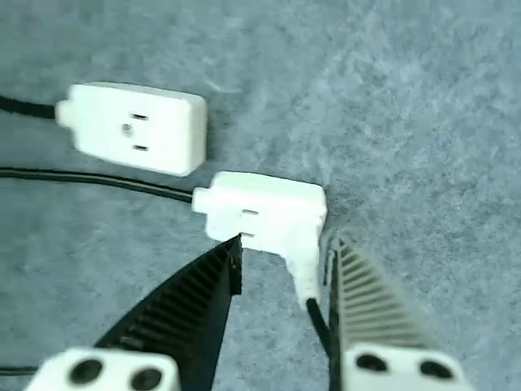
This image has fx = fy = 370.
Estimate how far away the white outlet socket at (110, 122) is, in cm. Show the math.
Actual size: about 5.6 cm
Edges: (56, 114), (205, 138)
Apparent size = sqrt((205 - 56)^2 + (138 - 114)^2) = 151 px
Depth = focal length * actual size / apparent size = 370 * 5.6 / 151 = 13.7 cm
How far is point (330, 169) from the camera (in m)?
0.162
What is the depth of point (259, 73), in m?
0.146
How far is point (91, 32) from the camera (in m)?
0.142
